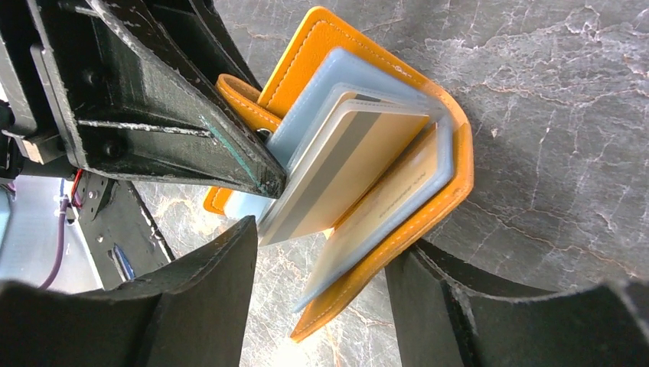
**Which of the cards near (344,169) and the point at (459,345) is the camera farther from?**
The cards near (344,169).

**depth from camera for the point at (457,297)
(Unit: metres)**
Roughly 0.066 metres.

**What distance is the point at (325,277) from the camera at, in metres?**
Roughly 0.124 metres.

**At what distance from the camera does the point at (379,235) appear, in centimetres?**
Roughly 10.5 centimetres.

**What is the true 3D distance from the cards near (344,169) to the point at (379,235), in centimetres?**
Roughly 2.9 centimetres.

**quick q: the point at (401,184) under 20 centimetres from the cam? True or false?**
True.

